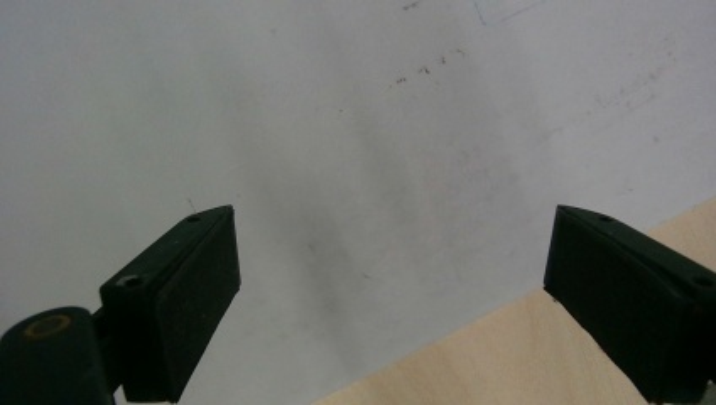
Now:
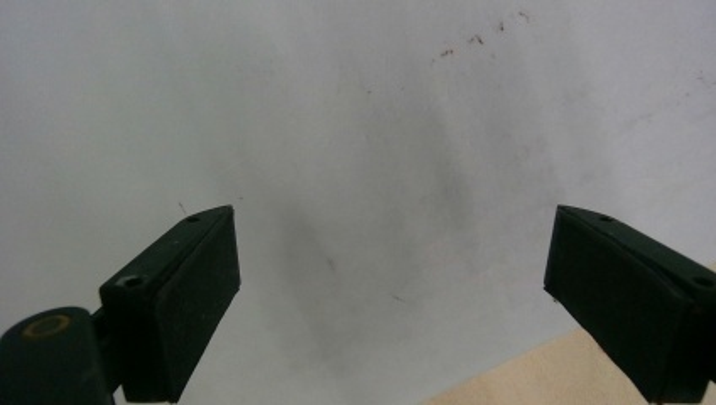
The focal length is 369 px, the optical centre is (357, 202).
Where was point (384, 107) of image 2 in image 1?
[353, 122]
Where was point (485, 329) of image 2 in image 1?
[438, 301]
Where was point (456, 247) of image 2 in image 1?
[413, 233]
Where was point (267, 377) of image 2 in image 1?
[260, 343]
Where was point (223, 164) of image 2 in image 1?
[225, 168]
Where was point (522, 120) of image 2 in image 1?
[462, 132]
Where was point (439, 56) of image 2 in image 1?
[396, 83]
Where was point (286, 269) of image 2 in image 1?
[275, 252]
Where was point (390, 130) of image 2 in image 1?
[358, 141]
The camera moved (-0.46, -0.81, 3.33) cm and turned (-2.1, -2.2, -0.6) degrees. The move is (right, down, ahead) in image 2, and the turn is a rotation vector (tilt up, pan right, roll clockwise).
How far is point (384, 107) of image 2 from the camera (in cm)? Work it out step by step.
Match in image 1: (353, 122)
Lens distortion: small
Corrected for the turn = (353, 122) rotated by (2.1, 2.2, 0.6) degrees = (368, 108)
Disparity in x = 368 − 384 = -16 px
Pixels from centre = 368 − 357 = 11 px
Depth = (focal length × move right − pixels from centre × move ahead) / disparity = (369 × (-0.46) − 11 × 3.33) / (-16) = (-169.74 − 36.63) / (-16) = -206.37 / (-16) = 12.9 cm
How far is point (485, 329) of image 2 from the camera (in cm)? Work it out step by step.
Match in image 1: (438, 301)
Lens distortion: small
Corrected for the turn = (438, 301) rotated by (2.1, 2.2, 0.6) degrees = (451, 288)
Disparity in y = 288 − 329 = -41 px
Pixels from centre = 288 − 202 = 86 px
Depth = (focal length × move down − pixels from centre × move ahead) / disparity = (369 × (-0.81) − 86 × 3.33) / (-41) = (-298.89 − 286.38) / (-41) = -585.27 / (-41) = 14.3 cm
